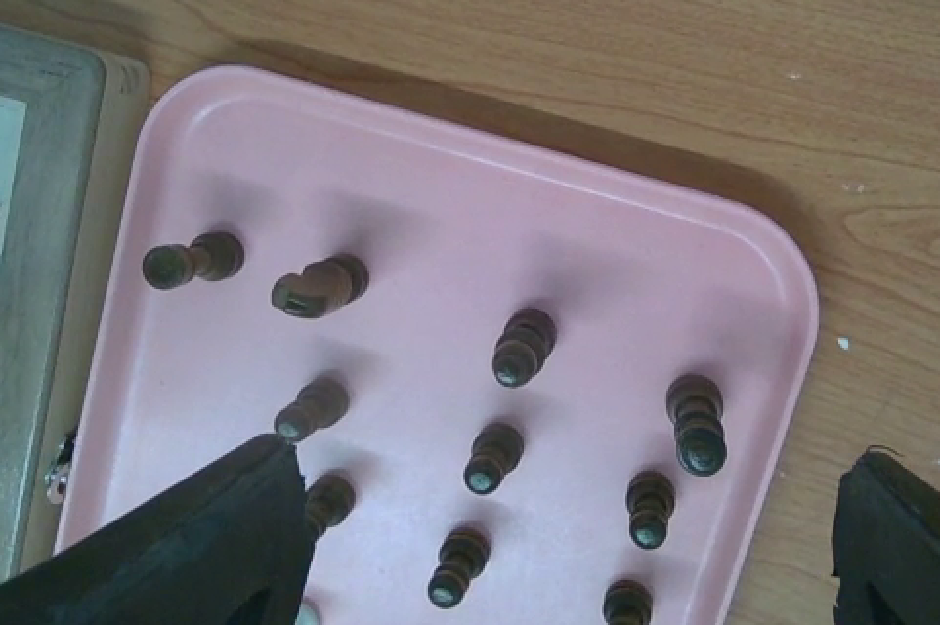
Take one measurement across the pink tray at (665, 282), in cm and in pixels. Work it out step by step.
True size ~ 22.0 cm
Opposite edges: (101, 330), (759, 512)
Size in pixels = sqrt((759 - 101)**2 + (512 - 330)**2) = 683 px
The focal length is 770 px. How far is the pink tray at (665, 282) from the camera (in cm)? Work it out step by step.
Depth = focal length * true size / size in pixels = 770 * 22.0 / 683 = 24.8 cm
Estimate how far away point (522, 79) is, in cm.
24.1
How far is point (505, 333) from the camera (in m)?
0.222
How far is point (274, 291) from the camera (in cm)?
21.7
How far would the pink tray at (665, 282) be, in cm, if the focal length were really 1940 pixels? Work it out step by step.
Depth = focal length * true size / size in pixels = 1940 * 22.0 / 683 = 62.5 cm
